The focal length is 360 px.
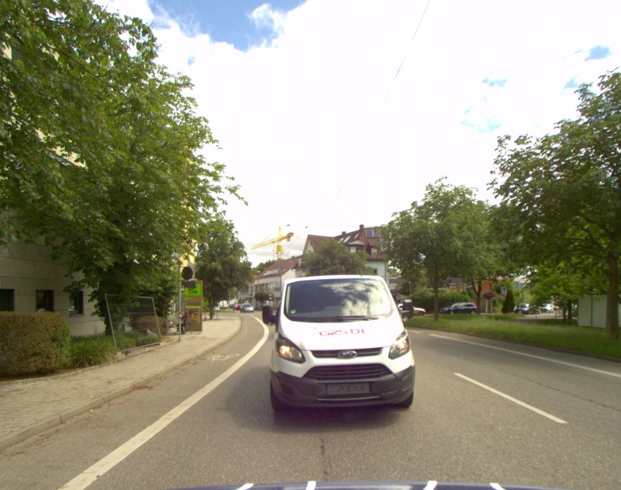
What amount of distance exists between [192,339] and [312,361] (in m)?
14.7

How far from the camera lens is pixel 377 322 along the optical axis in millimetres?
5044

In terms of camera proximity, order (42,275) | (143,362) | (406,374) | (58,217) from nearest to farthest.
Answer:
1. (406,374)
2. (58,217)
3. (143,362)
4. (42,275)

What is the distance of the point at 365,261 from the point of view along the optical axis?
45.0 meters

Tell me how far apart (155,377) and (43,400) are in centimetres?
222

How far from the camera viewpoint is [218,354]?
1206cm

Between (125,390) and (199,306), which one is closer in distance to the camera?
(125,390)

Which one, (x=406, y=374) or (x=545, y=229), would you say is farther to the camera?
(x=545, y=229)

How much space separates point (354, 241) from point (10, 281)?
4661 centimetres

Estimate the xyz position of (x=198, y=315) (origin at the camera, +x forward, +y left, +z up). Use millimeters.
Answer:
(20173, 6392, -4070)

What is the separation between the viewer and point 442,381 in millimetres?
6873

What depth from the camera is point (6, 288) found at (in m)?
9.77

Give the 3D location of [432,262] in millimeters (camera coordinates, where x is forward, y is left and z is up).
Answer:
(21183, -7249, -1085)

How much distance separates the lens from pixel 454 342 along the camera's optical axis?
1373 cm

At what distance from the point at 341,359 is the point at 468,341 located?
12.0 m

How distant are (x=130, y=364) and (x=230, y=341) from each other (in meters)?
6.15

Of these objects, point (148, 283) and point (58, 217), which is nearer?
point (58, 217)

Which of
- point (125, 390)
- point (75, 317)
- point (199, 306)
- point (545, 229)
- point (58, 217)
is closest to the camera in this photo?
point (58, 217)

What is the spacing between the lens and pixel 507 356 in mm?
10075

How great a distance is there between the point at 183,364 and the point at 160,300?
7.21 m

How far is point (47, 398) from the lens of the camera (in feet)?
21.3

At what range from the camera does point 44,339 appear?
7576 mm

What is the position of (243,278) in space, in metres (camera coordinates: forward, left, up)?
(34.44, 6.41, -3.28)
